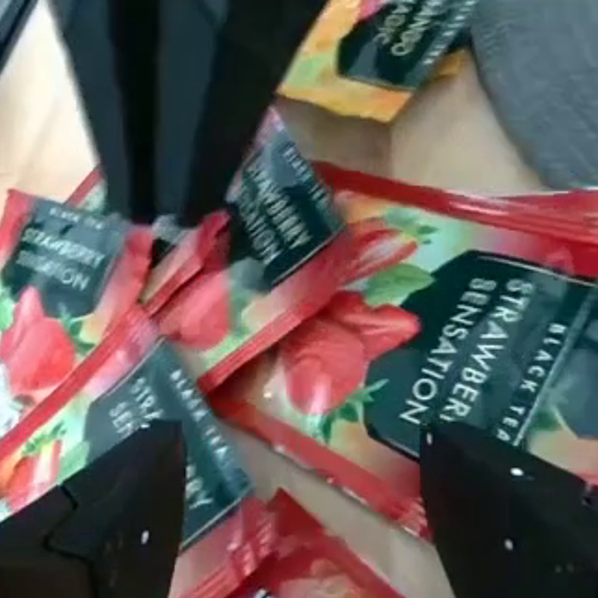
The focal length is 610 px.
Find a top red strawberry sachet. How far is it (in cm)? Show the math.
Location: (441, 337)
Opposite edges: (340, 485), (473, 197)
Size in pixels = √((473 − 340)² + (485 − 197)²) = 317 px
True size ≈ 6.4 cm
Depth = focal length × true size / size in pixels = 610 × 6.4 / 317 = 12.3 cm
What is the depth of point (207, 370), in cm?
13.0
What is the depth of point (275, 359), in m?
0.129
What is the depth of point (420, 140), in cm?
15.9
